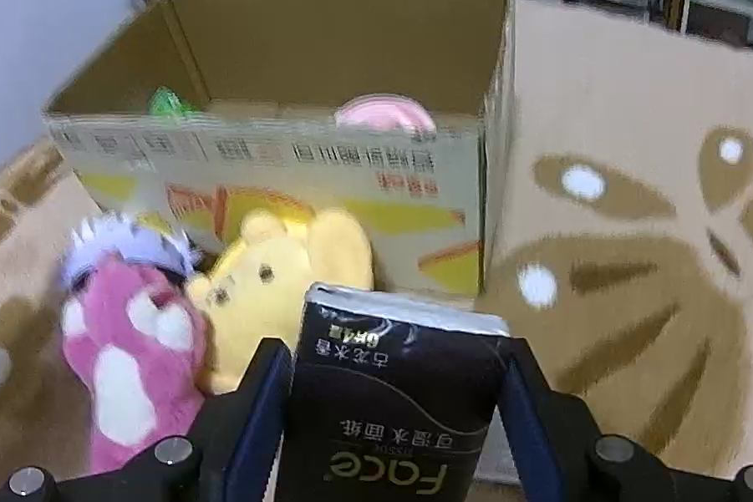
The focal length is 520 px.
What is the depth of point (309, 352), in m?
0.11
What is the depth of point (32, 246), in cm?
32.7
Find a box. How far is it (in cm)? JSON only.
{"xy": [267, 58], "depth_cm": 35.0}
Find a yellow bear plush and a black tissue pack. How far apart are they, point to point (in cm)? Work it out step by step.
Yellow bear plush: pixel (253, 292), depth ≈ 21.2 cm
Black tissue pack: pixel (397, 379), depth ≈ 10.7 cm
Offset in the image plane ≈ 6.0 cm
Depth offset = 21.2 - 10.7 = 10.5 cm
Distance = sqrt(offset in the image plane^2 + depth offset^2) = sqrt(6.0^2 + 10.5^2) = 12.1 cm
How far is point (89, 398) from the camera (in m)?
0.24
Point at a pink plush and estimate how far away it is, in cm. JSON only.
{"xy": [133, 334], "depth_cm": 19.7}
